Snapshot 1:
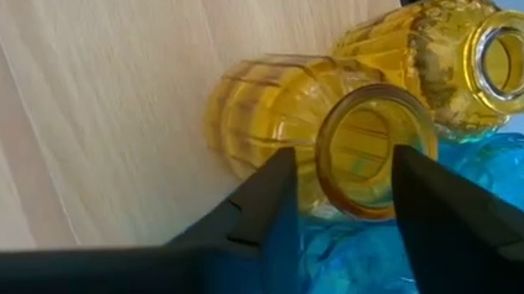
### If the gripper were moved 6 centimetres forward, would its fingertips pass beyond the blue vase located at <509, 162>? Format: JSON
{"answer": true}

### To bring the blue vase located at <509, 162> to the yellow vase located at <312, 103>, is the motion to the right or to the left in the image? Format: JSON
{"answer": "left"}

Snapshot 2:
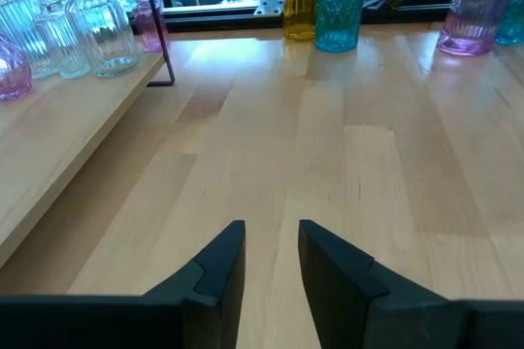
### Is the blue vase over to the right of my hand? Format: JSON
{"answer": true}

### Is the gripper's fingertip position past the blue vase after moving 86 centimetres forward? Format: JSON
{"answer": true}

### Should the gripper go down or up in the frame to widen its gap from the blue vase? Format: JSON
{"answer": "down"}

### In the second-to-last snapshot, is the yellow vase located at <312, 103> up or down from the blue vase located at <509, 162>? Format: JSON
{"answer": "up"}

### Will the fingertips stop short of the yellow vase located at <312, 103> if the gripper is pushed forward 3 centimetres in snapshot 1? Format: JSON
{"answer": false}

